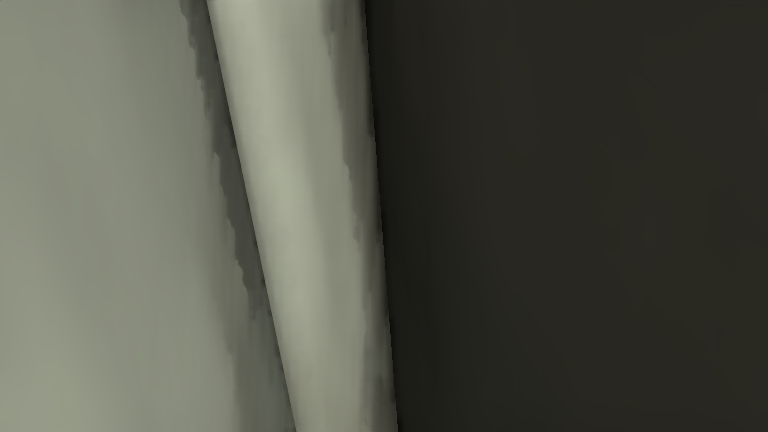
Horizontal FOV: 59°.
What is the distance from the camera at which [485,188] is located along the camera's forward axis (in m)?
0.320

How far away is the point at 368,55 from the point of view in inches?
27.63

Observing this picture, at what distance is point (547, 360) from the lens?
0.266 metres

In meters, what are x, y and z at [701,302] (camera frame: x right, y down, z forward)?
(0.072, 0.019, 0.151)

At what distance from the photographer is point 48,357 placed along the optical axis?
0.541 feet

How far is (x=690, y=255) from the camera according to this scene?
0.153 metres

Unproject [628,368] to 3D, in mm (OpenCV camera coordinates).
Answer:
(71, 44, 194)

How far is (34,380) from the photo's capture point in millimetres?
155

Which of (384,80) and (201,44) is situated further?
(384,80)

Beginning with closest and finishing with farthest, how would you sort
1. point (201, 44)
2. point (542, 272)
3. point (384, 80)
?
1. point (542, 272)
2. point (201, 44)
3. point (384, 80)

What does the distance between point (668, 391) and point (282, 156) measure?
2.020 feet

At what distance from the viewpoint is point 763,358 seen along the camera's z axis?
5.22 inches

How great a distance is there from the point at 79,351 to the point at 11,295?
0.041m

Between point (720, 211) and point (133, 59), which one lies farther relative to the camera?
point (133, 59)

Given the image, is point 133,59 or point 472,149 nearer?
point 133,59

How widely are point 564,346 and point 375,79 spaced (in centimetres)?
47.5

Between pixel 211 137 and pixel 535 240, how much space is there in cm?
34.2

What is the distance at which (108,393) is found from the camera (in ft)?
0.670

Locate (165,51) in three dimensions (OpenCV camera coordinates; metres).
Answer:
(-0.125, -0.094, 0.386)

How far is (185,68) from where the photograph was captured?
1.479 feet

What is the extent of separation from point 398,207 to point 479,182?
317mm

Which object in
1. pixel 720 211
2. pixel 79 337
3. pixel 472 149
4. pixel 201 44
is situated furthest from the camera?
pixel 201 44

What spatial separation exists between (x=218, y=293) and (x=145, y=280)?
0.185 metres
